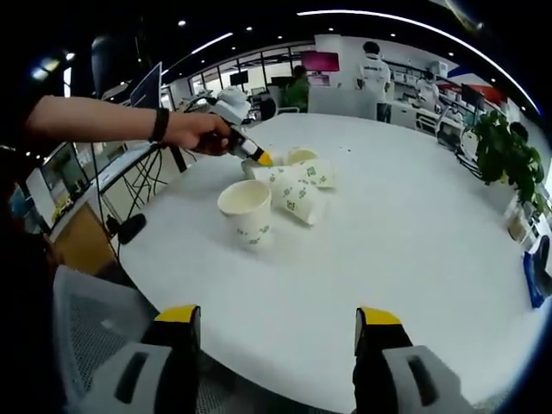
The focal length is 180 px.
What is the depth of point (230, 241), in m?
0.302
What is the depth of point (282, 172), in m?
0.337
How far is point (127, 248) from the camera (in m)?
0.321
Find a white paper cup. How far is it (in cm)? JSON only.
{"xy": [244, 202], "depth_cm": 26.2}
